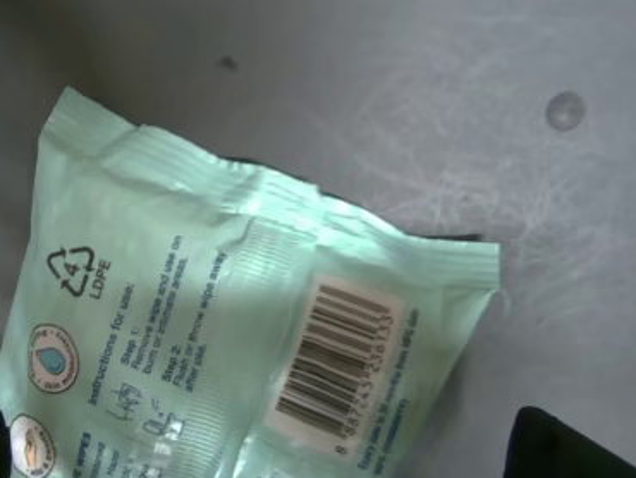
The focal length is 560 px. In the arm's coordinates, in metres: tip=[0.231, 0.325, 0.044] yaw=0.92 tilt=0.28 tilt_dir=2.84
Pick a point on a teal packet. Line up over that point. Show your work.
Teal packet: at (200, 386)
Where the gripper would land: (248, 417)
Offset right in the picture ≈ -0.009 m
Offset up in the picture ≈ 0.006 m
Picture right, in the arm's axes = (cos(yaw), sin(yaw)) = (cos(0.92), sin(0.92)) = (0.606, 0.796)
Picture up, in the arm's axes = (-sin(yaw), cos(yaw)) = (-0.796, 0.606)
Move = offset right × picture right + offset up × picture up = -0.009 × (0.606, 0.796) + 0.006 × (-0.796, 0.606) = (-0.010, -0.004) m
Target = tip + move = (0.231, 0.325) + (-0.010, -0.004) = (0.221, 0.321) m
Length of the move = √((-0.010)² + (-0.004)²) = 0.011 m
Lined up to begin with (within 0.02 m)? 0.011 < 0.02, so yes
